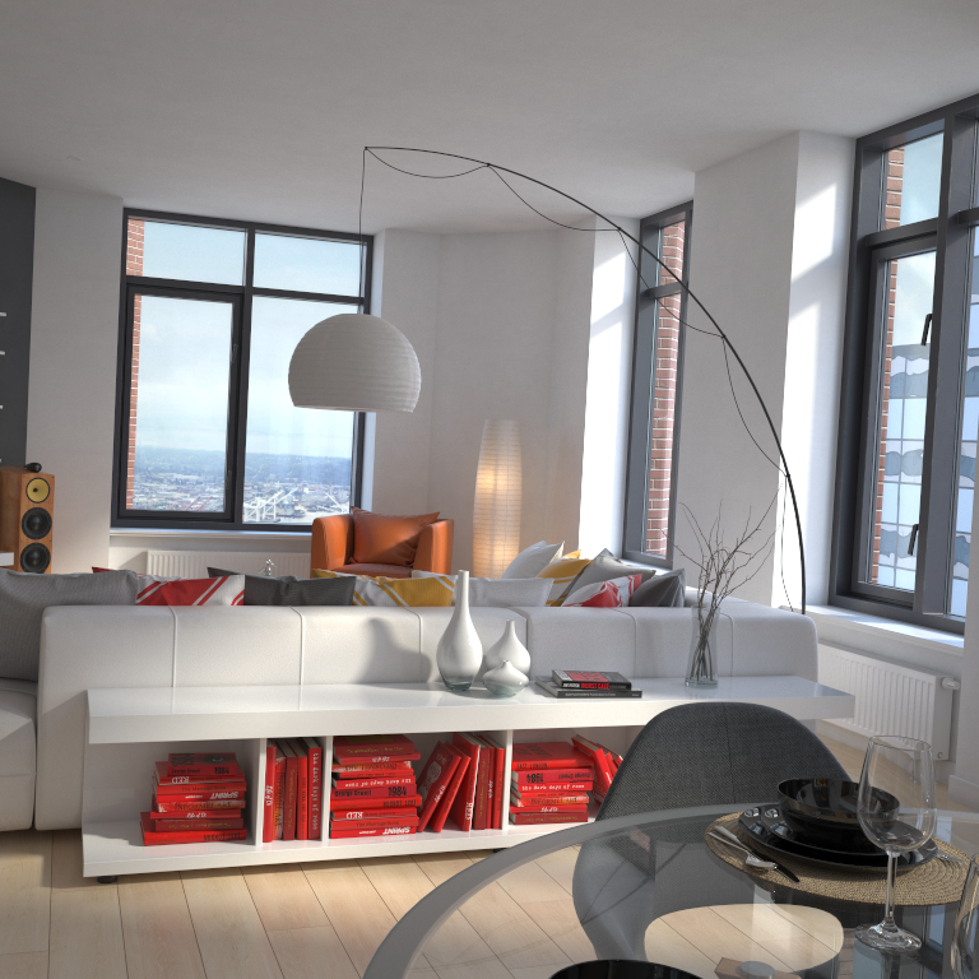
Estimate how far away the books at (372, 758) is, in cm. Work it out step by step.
Endpoints: (333, 759), (420, 757)
Real span ≈ 27.9 cm
Span in pixels = √((420 - 333)² + (759 - 757)²) = 87 px
Focal length ≈ 1130 px
Depth = focal length × real span / span in pixels = 1130 × 27.9 / 87 = 362.4 cm
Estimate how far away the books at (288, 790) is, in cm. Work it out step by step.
Endpoints: (287, 742), (286, 840)
Real span ≈ 30.9 cm
Span in pixels = √((287 - 286)² + (840 - 742)²) = 98 px
Depth = focal length × real span / span in pixels = 1130 × 30.9 / 98 = 356.3 cm
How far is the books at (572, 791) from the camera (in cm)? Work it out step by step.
Endpoints: (510, 790), (591, 790)
Real span ≈ 27.5 cm
Span in pixels = 591 - 510 = 81 px
Depth = focal length × real span / span in pixels = 1130 × 27.5 / 81 = 383.6 cm
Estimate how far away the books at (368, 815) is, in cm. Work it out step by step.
Endpoints: (329, 815), (417, 812)
Real span ≈ 28.4 cm
Span in pixels = √((417 - 329)² + (815 - 812)²) = 88 px
Depth = focal length × real span / span in pixels = 1130 × 28.4 / 88 = 364.7 cm
